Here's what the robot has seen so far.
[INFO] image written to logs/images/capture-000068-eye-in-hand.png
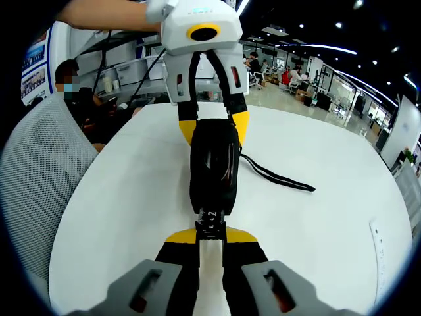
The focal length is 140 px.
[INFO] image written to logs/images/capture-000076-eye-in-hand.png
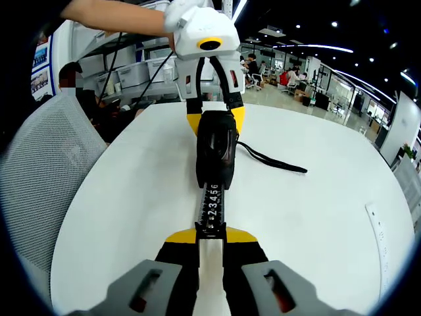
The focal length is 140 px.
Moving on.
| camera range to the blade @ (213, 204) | 13.1 cm |
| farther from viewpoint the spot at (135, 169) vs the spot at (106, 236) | the spot at (135, 169) |
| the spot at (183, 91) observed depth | 17.1 cm |
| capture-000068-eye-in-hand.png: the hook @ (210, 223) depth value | 10.8 cm |
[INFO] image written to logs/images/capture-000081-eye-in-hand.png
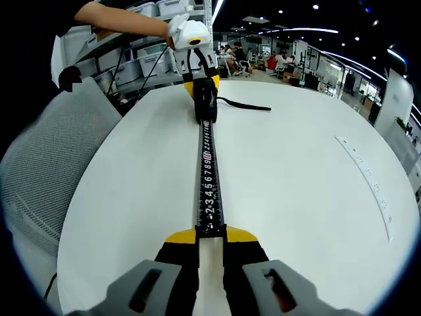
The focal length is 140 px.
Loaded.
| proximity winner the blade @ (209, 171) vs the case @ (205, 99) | the blade |
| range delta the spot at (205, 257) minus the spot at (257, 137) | -12.5 cm |
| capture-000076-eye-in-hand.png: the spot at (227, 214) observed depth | 16.0 cm |
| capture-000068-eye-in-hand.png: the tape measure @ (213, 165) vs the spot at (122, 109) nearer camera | the tape measure @ (213, 165) |
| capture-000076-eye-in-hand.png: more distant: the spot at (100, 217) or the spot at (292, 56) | the spot at (292, 56) |
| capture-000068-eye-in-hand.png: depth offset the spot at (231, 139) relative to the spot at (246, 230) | -2.4 cm |
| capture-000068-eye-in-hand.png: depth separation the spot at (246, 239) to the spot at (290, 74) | 340.6 cm |
